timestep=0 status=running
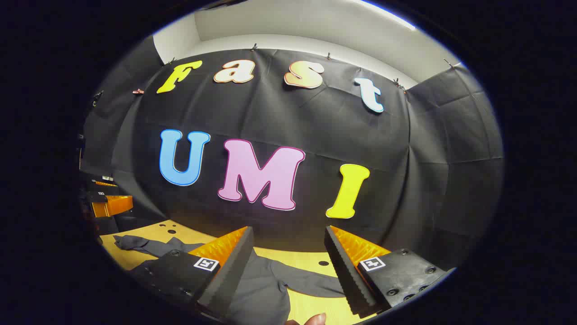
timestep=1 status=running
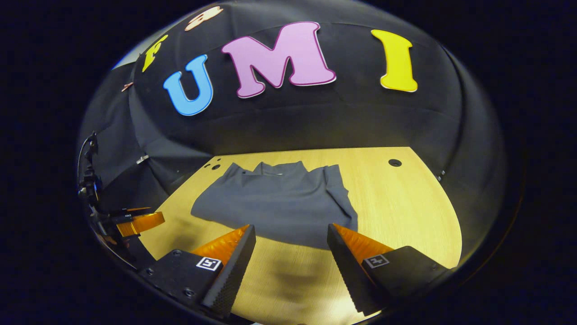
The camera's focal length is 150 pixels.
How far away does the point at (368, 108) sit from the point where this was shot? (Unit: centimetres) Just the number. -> 42.7
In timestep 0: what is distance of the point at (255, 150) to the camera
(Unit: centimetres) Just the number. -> 59.7
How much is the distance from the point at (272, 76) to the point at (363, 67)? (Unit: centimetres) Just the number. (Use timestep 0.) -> 64.4
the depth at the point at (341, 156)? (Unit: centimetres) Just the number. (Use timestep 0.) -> 62.0
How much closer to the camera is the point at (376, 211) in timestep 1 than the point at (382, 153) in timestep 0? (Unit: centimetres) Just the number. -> 32.7
